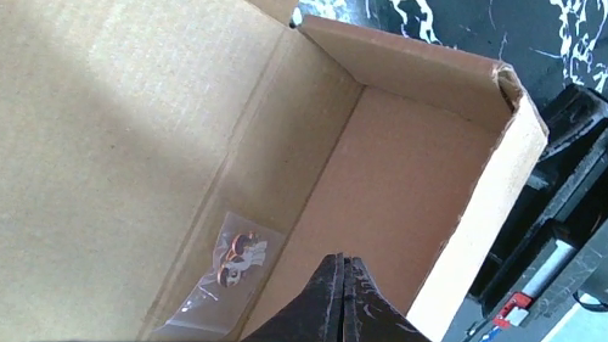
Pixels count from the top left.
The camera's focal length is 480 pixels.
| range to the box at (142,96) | 7.0 inches |
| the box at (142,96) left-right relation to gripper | left |
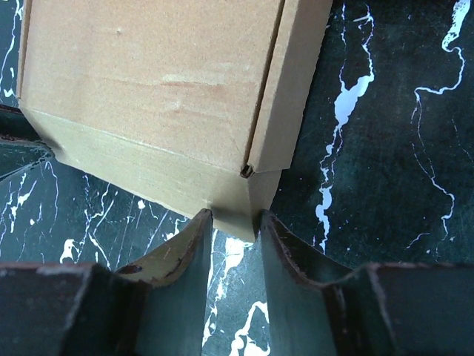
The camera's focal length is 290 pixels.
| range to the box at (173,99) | 5.1 inches |
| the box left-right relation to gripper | left |
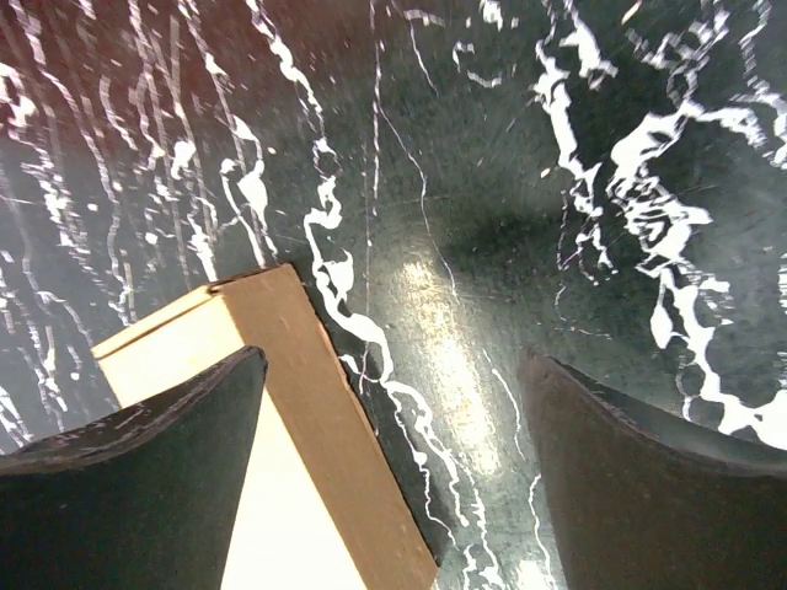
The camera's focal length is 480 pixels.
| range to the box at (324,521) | 8.0 inches |
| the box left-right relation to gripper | left |
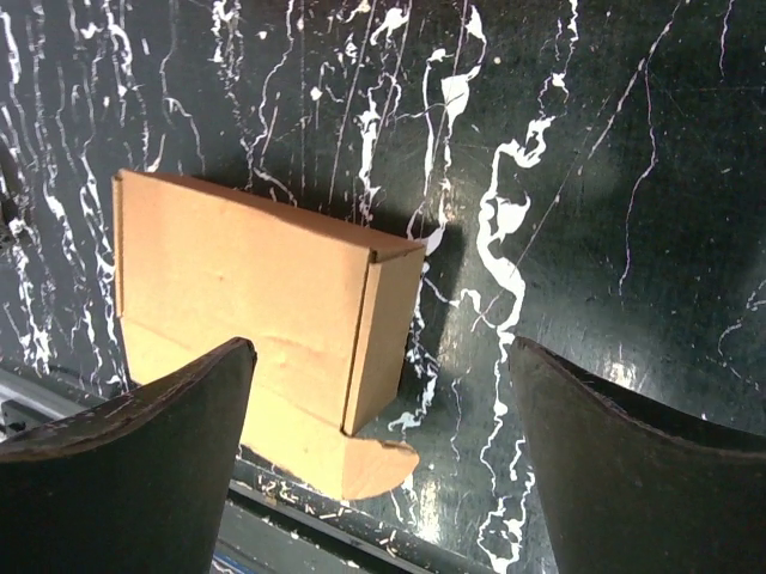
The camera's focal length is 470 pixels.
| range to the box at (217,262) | 9.6 inches |
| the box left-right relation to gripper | left |
